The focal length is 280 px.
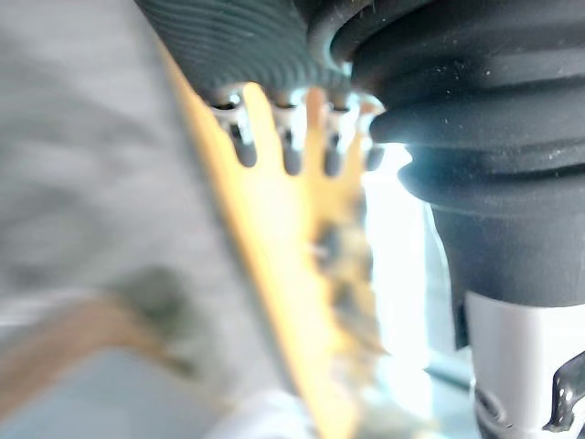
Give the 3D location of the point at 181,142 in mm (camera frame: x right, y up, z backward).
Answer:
(-256, 184, -596)

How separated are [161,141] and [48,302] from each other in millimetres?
350

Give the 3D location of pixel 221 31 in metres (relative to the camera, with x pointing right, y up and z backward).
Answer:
(-0.022, 0.054, -0.077)

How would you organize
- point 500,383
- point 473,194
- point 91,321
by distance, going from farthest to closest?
point 91,321
point 500,383
point 473,194

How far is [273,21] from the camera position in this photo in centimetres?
7.5

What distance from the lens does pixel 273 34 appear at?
7.8 centimetres

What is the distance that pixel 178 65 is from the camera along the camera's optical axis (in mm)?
94

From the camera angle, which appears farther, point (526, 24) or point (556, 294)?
point (556, 294)

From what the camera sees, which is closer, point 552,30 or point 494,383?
point 552,30

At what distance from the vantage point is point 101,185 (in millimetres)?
505

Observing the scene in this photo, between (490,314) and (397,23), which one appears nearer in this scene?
(397,23)

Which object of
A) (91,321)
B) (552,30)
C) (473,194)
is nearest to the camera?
(552,30)

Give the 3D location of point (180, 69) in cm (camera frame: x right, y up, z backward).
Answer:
(-4.1, 5.5, -9.6)

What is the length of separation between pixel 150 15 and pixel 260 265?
50.8 centimetres

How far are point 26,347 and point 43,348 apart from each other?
36 mm

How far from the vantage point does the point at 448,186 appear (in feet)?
0.221

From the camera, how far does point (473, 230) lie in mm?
73

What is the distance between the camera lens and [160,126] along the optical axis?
1.831ft

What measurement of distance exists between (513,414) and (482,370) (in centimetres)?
2.3

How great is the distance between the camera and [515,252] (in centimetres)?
6.7

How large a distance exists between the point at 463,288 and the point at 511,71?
0.203 feet

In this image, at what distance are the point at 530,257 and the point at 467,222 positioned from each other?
15 millimetres

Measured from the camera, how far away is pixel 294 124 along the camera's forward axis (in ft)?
0.543
